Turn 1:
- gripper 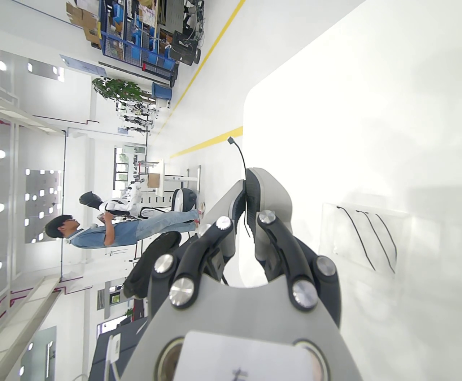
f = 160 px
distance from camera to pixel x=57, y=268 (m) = 4.47
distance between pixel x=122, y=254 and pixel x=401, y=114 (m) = 7.03
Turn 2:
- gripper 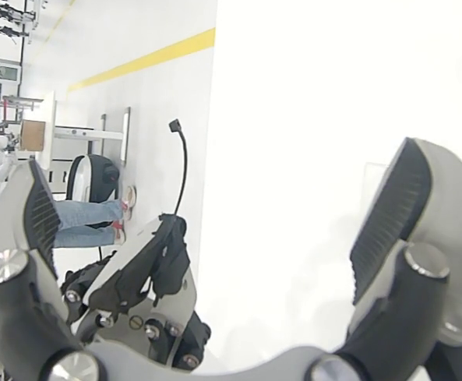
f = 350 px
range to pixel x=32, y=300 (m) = 0.07
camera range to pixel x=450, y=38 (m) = 0.24
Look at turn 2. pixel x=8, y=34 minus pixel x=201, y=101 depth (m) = 3.37
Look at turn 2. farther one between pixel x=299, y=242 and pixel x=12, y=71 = pixel x=12, y=71
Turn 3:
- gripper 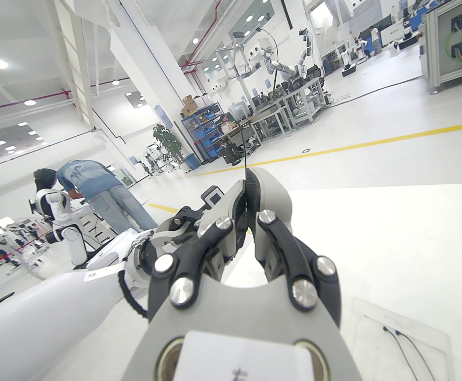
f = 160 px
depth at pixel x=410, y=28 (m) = 3.80
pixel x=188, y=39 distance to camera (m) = 5.46
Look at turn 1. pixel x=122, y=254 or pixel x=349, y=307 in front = pixel x=349, y=307
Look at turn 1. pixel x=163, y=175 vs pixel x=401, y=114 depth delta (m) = 2.31
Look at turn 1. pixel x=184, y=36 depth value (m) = 2.97
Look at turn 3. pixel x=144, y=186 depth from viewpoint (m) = 5.63
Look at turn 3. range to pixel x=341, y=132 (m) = 2.46
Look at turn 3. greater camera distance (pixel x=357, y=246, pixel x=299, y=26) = pixel x=299, y=26
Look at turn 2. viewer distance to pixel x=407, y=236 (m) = 0.08
